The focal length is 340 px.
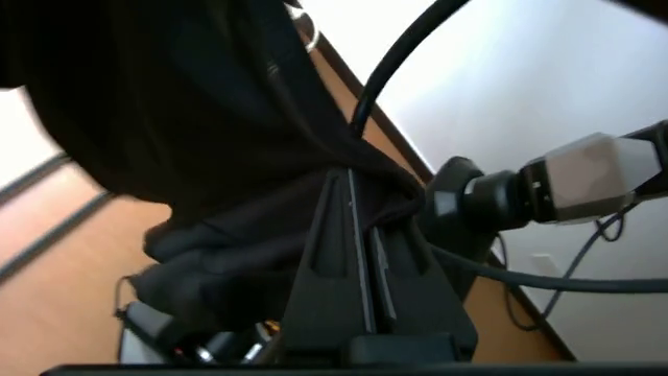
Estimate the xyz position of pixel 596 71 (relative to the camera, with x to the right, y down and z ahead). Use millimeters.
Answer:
(750, -323, 948)

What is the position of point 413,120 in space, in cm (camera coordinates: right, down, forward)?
(35.2, -27.7, 142.7)

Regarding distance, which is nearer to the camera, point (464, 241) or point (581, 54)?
point (464, 241)

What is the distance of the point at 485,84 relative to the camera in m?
1.147

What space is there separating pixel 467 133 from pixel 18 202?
1.462 m

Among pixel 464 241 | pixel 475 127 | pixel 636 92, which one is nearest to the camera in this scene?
pixel 464 241

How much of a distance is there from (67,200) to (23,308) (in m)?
0.304

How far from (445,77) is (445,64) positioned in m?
0.050

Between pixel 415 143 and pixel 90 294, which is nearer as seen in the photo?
pixel 90 294

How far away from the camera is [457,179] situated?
1.674 feet

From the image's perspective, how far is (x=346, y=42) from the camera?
1.374 metres

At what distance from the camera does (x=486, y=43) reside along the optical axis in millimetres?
1066

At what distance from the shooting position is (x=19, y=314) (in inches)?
35.43

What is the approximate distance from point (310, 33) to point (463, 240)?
3.876 ft

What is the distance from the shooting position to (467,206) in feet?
1.598

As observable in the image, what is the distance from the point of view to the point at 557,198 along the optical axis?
373 millimetres

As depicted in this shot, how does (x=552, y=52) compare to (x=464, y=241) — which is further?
(x=552, y=52)

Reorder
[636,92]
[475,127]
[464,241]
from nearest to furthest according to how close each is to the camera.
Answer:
1. [464,241]
2. [636,92]
3. [475,127]

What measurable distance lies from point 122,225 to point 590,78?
1449 millimetres

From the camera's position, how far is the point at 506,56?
1056mm

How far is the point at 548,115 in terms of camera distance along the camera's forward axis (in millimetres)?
1092

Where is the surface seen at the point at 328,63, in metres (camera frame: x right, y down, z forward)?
(-0.006, -0.538, 1.485)

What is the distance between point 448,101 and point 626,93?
1.685ft
